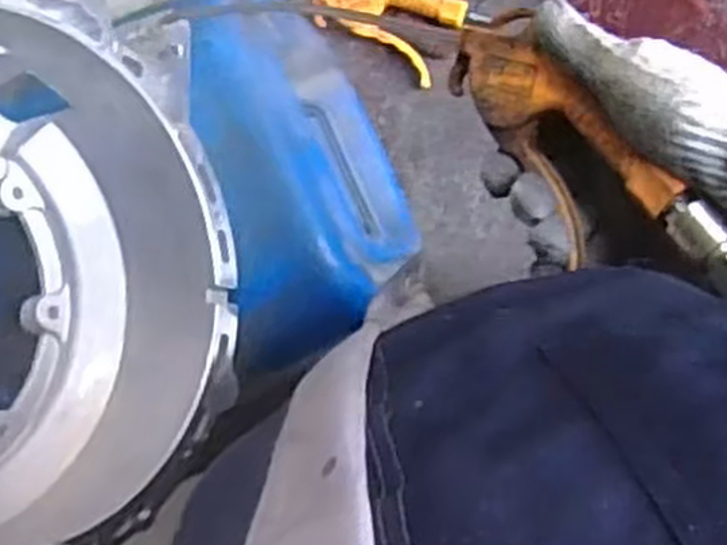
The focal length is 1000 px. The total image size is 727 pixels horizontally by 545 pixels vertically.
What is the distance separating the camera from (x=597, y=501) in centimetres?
20.5

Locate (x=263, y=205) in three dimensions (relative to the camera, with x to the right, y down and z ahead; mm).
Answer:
(-65, -48, 706)

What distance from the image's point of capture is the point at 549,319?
1.049ft

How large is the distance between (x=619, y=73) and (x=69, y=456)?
44.9 centimetres

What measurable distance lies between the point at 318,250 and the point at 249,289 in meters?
0.053

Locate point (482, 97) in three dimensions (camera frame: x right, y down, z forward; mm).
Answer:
(56, -81, 455)

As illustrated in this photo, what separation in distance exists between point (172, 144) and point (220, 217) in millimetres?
60

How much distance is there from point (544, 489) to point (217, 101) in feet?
1.771

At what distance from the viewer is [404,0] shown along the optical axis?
0.898 meters

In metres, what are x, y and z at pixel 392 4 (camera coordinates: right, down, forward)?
(0.027, -0.244, 0.899)

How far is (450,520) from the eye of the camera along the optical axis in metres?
0.218

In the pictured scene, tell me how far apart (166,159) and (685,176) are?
1.298 ft

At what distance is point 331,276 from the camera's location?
2.332ft

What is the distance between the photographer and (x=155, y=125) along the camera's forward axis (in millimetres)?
674

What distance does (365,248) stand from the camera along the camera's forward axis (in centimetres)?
74.6

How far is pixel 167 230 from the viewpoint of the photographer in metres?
0.702

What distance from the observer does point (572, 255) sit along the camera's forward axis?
0.429m
